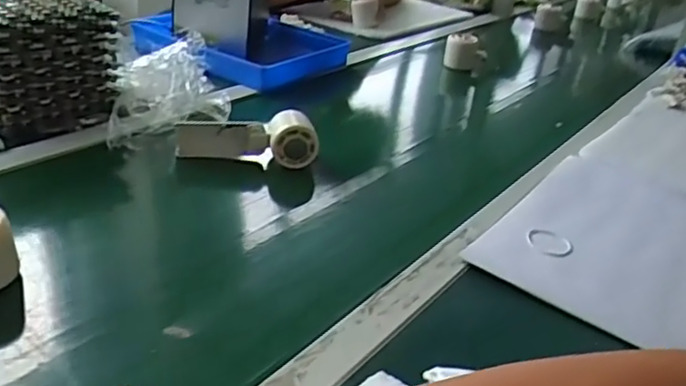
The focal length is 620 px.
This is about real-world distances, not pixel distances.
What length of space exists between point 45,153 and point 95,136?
60 millimetres

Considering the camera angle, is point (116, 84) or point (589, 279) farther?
point (116, 84)

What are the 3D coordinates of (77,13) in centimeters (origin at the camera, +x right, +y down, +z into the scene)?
(-31.6, -21.4, 74.1)

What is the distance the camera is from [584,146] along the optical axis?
870 mm

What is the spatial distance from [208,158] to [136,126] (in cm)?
10.4

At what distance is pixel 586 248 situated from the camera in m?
0.632

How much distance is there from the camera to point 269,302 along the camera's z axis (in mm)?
533

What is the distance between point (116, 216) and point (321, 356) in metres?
0.503

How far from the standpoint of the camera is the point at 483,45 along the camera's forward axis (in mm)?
1608

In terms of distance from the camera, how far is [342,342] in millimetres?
484

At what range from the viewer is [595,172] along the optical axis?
2.583ft

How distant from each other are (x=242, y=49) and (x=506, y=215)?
54.7cm

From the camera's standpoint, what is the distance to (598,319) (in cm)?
56.4

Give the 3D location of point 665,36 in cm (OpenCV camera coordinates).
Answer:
(79.7, -38.6, 153.8)

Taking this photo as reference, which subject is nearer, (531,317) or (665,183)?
(531,317)

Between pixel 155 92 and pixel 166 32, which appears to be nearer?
pixel 155 92

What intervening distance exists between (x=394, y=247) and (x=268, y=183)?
0.202 m

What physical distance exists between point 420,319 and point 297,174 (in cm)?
28.6

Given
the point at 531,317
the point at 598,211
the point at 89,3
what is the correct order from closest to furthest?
the point at 531,317 → the point at 598,211 → the point at 89,3

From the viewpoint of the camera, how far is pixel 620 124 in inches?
38.17

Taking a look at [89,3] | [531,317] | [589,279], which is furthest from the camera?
[89,3]

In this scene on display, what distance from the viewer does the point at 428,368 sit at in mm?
468

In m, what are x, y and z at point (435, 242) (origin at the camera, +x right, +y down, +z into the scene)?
(0.095, 0.051, 0.642)
